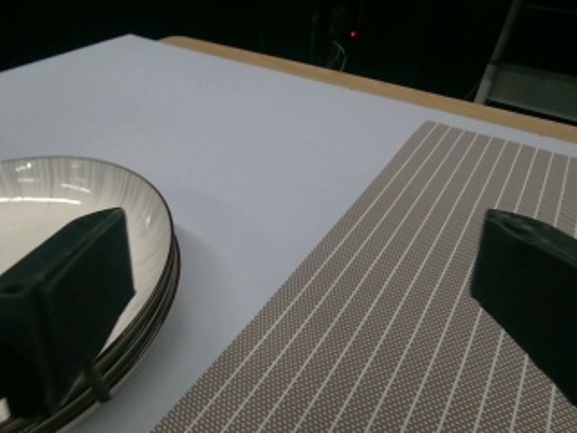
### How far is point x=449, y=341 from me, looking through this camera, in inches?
About 8 inches.

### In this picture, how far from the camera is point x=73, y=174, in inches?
About 10 inches.

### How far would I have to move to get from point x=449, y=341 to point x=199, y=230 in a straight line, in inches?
About 7 inches.

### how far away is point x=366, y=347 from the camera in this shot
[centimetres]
About 20 centimetres.

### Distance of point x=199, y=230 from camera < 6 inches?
No.

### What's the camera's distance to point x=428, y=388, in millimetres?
About 184 millimetres.

